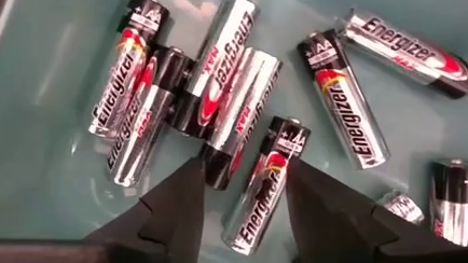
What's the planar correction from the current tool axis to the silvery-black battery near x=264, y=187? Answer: Right: 7 millimeters / down: 7 millimeters
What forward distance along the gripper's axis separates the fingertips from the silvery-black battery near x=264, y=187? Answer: About 6 millimeters
